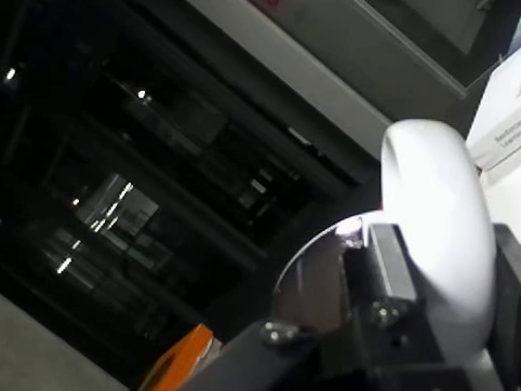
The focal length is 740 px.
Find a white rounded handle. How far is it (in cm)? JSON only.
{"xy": [436, 204], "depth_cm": 15.6}
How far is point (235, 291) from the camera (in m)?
6.089
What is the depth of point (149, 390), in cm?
217.8
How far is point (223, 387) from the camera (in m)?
0.108
